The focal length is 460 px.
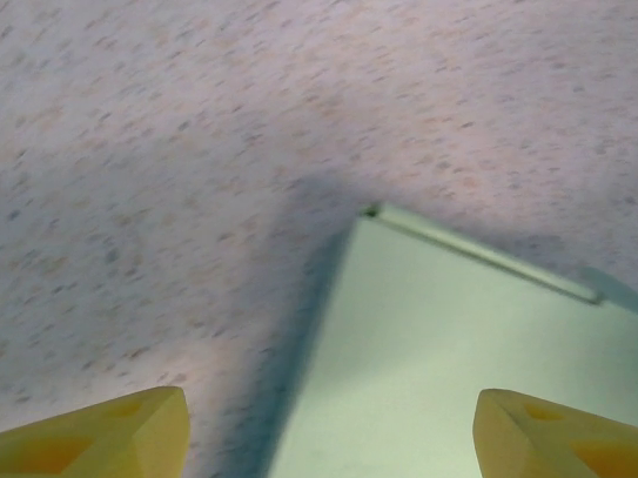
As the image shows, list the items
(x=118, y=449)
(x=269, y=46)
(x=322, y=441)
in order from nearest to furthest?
(x=118, y=449) < (x=322, y=441) < (x=269, y=46)

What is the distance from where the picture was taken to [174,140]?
7.69 inches

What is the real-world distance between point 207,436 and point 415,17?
223 mm

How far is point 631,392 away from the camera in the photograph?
0.550 feet

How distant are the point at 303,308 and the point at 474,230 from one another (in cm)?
9.2

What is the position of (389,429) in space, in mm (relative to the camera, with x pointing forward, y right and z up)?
(149, 23, -63)

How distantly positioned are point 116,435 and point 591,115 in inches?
10.91

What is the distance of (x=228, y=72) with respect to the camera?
208 millimetres

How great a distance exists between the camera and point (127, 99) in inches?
7.65

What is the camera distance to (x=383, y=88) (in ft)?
0.737

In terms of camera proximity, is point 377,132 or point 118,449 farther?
point 377,132

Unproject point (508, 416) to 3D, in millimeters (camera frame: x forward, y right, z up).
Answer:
(76, 32, -30)

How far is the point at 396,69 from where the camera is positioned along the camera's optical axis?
0.229 m

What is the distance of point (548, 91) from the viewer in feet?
0.817

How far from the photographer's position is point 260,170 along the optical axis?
20.1 cm

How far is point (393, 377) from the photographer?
152mm

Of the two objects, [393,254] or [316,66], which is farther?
[316,66]

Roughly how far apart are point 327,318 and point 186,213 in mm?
78

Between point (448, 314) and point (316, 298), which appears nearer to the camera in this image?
point (448, 314)

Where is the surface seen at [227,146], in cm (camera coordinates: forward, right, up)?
(20.0, -4.0, 4.0)

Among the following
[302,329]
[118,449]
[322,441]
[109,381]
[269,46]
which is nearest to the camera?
[118,449]

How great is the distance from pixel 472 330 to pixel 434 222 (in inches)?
2.63
